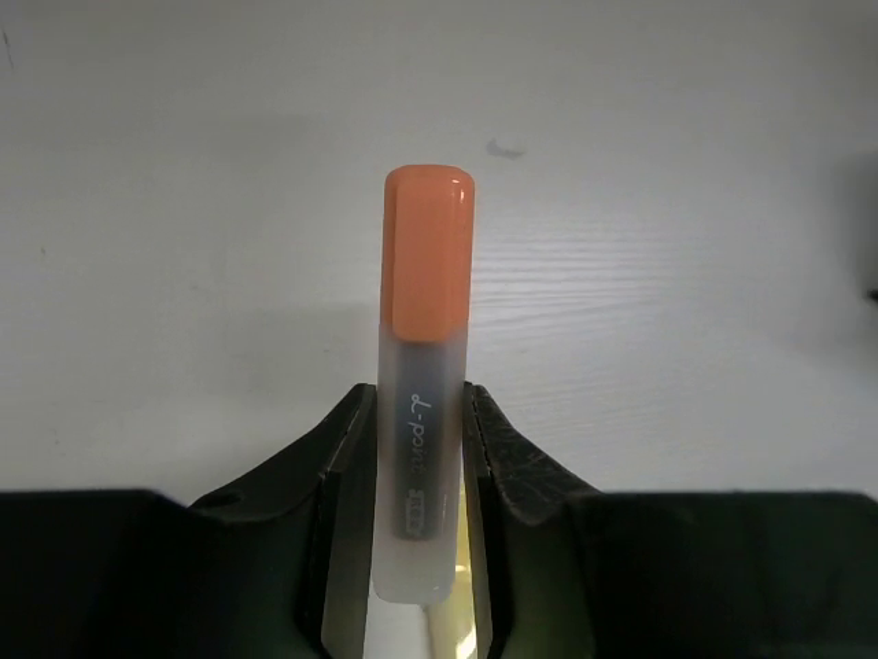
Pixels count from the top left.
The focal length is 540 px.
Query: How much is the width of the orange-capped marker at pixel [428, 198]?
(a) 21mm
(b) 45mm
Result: a
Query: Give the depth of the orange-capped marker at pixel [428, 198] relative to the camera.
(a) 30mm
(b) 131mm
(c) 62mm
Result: b
